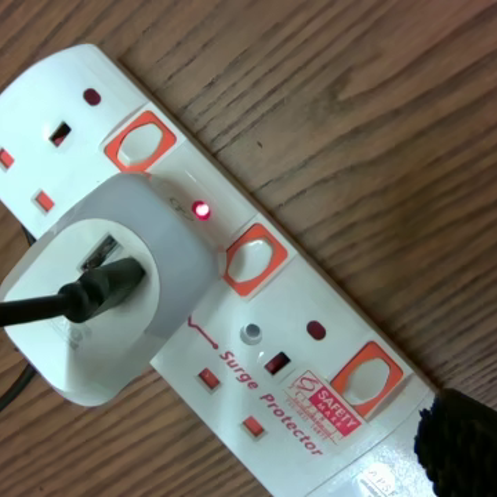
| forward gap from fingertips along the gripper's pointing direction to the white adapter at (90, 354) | 28 mm |
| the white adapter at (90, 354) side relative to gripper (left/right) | left |
